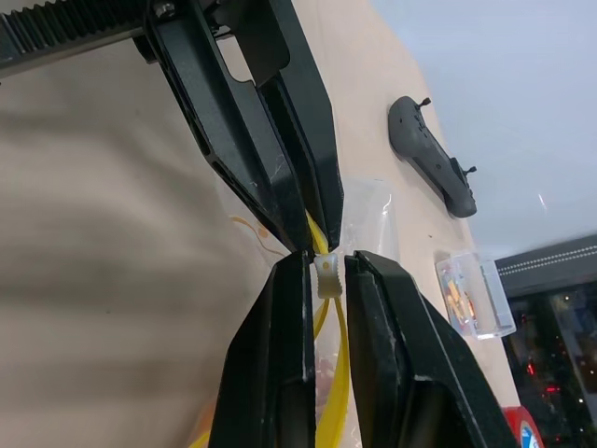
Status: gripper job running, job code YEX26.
Input: From the camera, how far is the spot at (49, 132)?
Output: 13.5 cm
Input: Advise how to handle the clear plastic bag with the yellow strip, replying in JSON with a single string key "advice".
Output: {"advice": "Hold it gently and avoid pulling hard, since the thin plastic could tear."}
Input: Which is more close to camera, the spot at (462, 192) or the spot at (242, 165)?
Output: the spot at (242, 165)
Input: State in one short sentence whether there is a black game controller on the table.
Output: Yes, there is a black game controller on the table.
Input: depth check: the spot at (25, 231) vs the white slider at pixel (327, 276), which is farther
Output: the spot at (25, 231)
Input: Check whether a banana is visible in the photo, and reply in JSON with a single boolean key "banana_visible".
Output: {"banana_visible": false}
Input: How far does the spot at (260, 304) lie from the point of view of this shot?
Output: 7.3 cm
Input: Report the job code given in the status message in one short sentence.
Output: The job code is YEX26.
